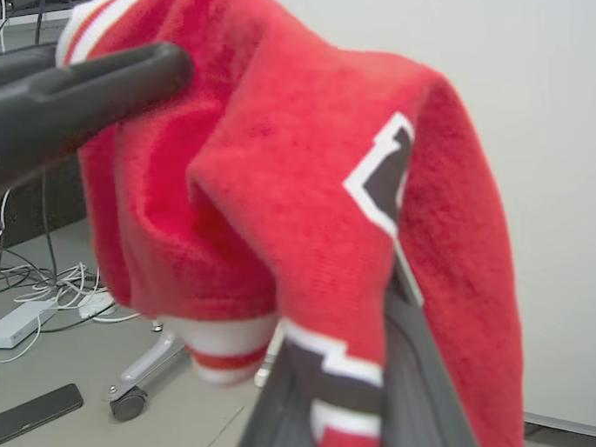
Prompt: is the camera less than 53 centimetres away from pixel (10, 333)
(yes/no)
Response: No.

Prompt: how far between pixel (50, 212) and pixel (247, 329)
Response: 224.9 centimetres.

Prompt: Estimate, in the real 3D scene, the distance from pixel (56, 252) to pixel (16, 254).
Response: 14.9 centimetres.

Prompt: In the actual world, pixel (199, 90) is how far from pixel (10, 333)?
Response: 132.7 centimetres.

Prompt: What's the camera's distance to pixel (50, 212)?
Response: 206.2 centimetres.

Prompt: From the camera, how far is pixel (247, 329)?
Response: 9.4 centimetres.

